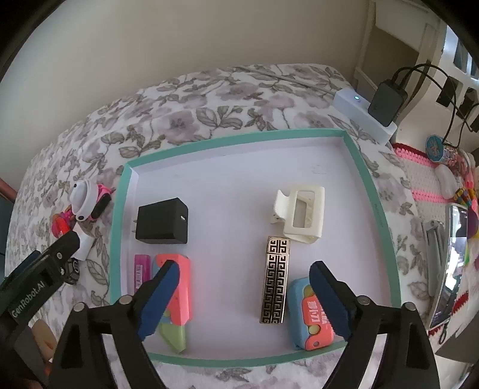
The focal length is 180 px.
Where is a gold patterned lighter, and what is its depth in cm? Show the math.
Position in the image: (275, 281)
Edge pixels: (264, 279), (287, 281)
Size in pixels = √((287 − 264)² + (281 − 279)²) = 23 px
Real size ≈ 2.0 cm
Distance = focal length × real size / size in pixels = 180 × 2.0 / 23 = 15.7 cm
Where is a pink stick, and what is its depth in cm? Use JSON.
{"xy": [142, 269], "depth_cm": 16.8}
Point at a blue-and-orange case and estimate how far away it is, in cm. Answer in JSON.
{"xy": [311, 320], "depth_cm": 12.9}
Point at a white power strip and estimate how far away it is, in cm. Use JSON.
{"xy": [359, 111], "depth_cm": 21.4}
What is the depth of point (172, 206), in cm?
17.0
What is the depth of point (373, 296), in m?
0.144
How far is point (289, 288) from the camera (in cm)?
14.7
